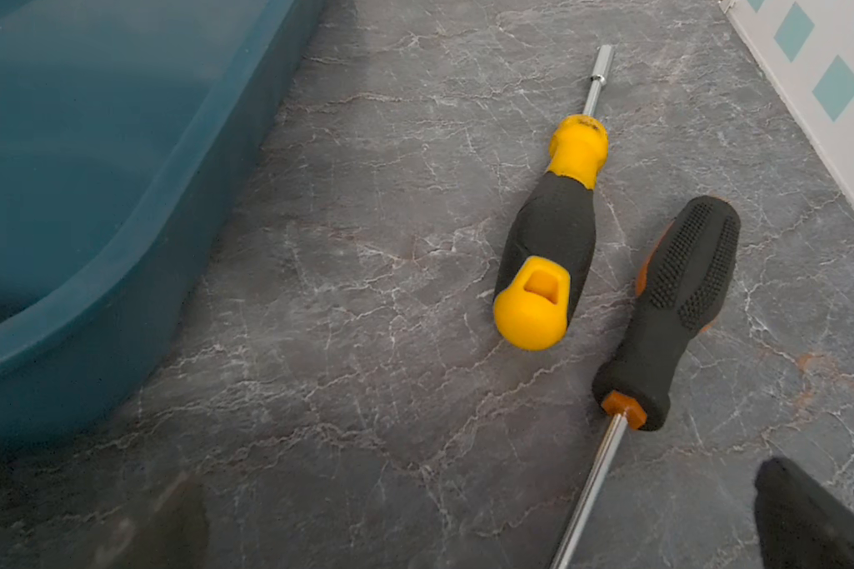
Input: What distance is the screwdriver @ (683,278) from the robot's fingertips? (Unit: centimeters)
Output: 13.4
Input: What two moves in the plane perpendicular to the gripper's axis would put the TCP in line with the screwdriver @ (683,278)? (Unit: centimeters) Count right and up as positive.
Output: (7.4, -2.6)
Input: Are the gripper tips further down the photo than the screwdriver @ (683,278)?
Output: yes
